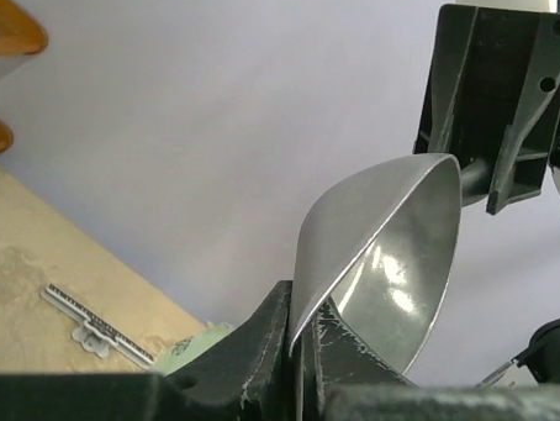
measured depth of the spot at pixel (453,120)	263 mm
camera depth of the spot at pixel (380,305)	202 mm
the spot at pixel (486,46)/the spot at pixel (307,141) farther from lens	The spot at pixel (307,141)
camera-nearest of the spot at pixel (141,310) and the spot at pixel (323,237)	The spot at pixel (323,237)
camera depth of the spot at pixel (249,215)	706 mm
